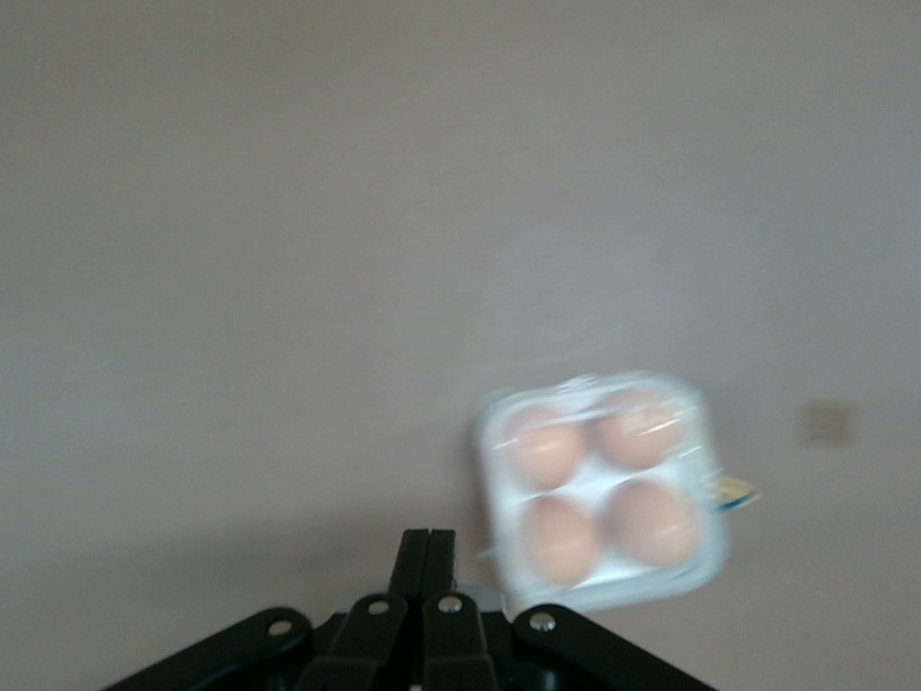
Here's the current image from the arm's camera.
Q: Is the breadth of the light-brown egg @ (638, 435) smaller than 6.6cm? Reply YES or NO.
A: YES
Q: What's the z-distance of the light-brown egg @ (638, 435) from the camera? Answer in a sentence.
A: The camera is 25.4cm from the light-brown egg @ (638, 435).
